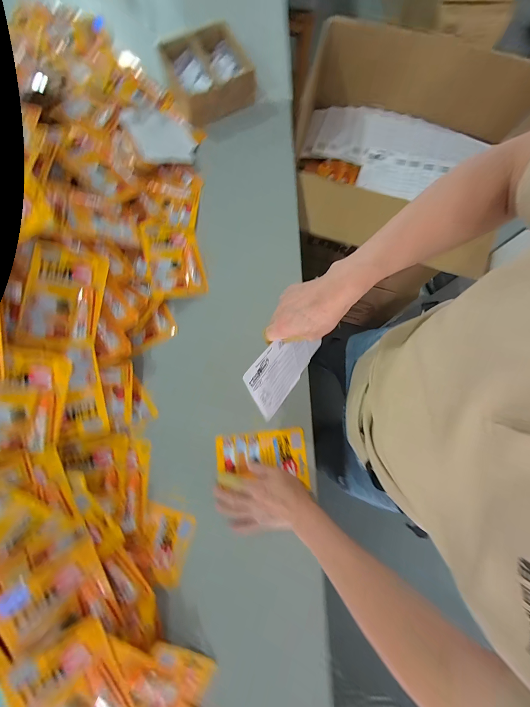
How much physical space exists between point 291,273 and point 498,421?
623mm

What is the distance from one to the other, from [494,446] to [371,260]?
0.20 meters

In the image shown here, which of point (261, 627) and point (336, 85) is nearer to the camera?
point (261, 627)

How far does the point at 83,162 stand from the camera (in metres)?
0.51

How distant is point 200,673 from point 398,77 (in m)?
1.22

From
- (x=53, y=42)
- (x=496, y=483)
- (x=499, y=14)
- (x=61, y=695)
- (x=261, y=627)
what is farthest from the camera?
(x=499, y=14)

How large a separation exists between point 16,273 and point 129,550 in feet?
1.58

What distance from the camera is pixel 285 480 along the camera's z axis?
45.4 centimetres

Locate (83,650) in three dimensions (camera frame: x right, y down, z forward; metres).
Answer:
(-0.236, 0.386, 0.349)

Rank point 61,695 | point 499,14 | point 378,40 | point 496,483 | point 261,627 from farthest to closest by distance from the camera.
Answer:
point 499,14 → point 378,40 → point 261,627 → point 61,695 → point 496,483

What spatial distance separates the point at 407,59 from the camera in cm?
59.6

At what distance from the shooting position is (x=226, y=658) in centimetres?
43.6

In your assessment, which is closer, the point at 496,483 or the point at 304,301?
the point at 496,483

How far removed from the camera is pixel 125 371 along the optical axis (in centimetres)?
49.6

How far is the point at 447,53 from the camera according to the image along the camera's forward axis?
0.58 m

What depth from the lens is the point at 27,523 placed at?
36.6 centimetres

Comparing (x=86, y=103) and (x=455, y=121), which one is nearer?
(x=86, y=103)

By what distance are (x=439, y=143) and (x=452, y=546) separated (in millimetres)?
881

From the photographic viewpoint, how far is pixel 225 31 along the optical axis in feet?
1.94

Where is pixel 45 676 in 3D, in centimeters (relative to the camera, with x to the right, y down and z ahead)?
(-26.8, 39.4, 32.7)

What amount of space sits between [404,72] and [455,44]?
96 millimetres

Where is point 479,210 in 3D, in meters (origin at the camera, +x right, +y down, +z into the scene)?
(0.214, -0.143, 0.269)

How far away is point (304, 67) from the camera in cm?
113.3
